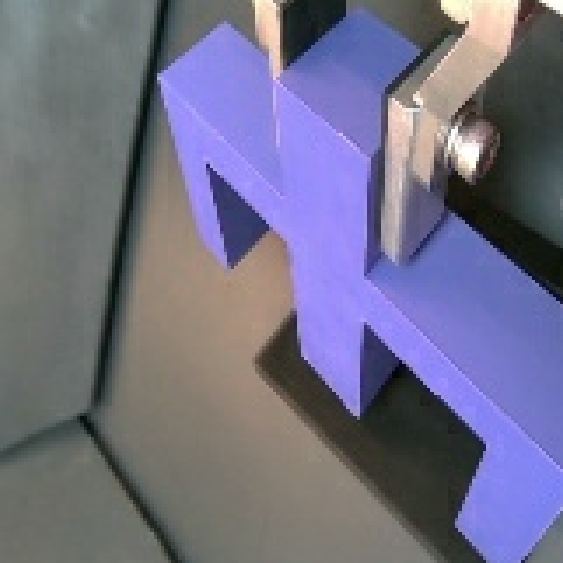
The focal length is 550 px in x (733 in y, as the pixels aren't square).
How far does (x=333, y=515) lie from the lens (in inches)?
10.30

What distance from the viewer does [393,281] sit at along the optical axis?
144 millimetres

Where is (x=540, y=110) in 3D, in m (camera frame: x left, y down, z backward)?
(-0.092, -0.046, -0.186)

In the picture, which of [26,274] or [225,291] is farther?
[26,274]

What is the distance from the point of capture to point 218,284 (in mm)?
306

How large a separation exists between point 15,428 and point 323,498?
240mm

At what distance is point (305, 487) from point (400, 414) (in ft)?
0.265

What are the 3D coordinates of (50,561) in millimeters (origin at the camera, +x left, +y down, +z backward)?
(149, 136, -363)

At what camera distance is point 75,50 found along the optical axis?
1.037ft

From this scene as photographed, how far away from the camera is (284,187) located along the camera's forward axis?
0.156 metres

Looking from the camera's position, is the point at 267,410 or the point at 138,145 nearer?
the point at 267,410

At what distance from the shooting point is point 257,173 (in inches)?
6.52

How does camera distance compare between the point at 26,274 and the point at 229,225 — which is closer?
the point at 229,225

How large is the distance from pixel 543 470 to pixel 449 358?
1.14 inches

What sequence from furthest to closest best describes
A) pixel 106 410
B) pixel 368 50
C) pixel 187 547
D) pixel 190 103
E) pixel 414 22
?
pixel 106 410
pixel 187 547
pixel 414 22
pixel 190 103
pixel 368 50

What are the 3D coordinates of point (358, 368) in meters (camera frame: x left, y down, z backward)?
(-0.026, 0.022, -0.179)

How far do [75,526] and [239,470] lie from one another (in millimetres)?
137

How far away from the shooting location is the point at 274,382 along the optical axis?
0.231 m

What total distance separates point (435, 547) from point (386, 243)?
0.305ft

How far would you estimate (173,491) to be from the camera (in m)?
0.347

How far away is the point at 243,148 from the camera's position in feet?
0.559

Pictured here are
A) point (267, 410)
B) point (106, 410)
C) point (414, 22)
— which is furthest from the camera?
point (106, 410)

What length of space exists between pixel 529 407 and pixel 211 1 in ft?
0.773
